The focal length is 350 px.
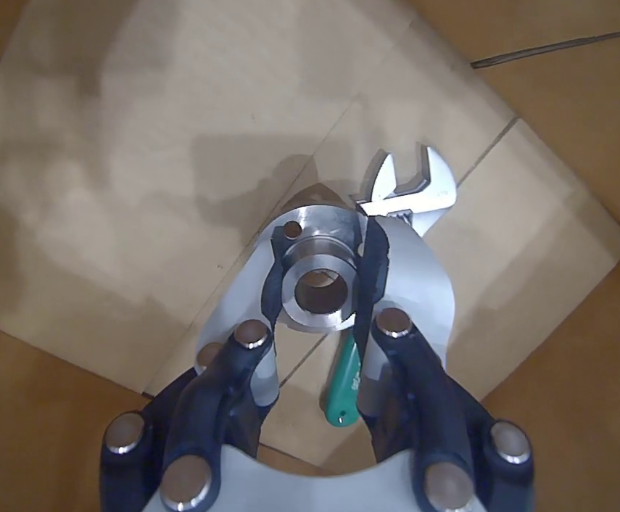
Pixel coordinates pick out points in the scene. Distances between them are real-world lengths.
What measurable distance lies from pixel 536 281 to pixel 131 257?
20.5 centimetres

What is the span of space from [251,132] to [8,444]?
0.506 feet

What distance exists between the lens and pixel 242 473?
0.202 feet

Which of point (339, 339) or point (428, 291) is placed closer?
point (428, 291)

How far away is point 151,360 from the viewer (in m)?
0.180

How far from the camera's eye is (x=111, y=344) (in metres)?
0.175

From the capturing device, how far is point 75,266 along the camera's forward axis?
0.157 meters

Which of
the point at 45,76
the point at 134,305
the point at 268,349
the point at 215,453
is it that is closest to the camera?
the point at 215,453

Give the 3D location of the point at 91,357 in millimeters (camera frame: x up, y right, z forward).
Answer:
(-51, -110, 176)

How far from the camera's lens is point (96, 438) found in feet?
0.511

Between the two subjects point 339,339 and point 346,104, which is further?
point 339,339

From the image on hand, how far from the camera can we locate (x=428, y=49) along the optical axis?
13.2 centimetres

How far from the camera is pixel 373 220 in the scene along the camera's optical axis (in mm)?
118

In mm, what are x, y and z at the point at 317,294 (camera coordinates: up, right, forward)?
(-14, 2, 123)

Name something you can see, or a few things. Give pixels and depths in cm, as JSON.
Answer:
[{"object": "steel flanged bushing", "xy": [318, 320], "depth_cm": 12.3}, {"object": "wrench", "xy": [414, 193], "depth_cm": 15.1}]

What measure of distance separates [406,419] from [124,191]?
13.7 centimetres

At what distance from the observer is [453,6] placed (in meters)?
0.108

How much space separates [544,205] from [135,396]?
232 mm
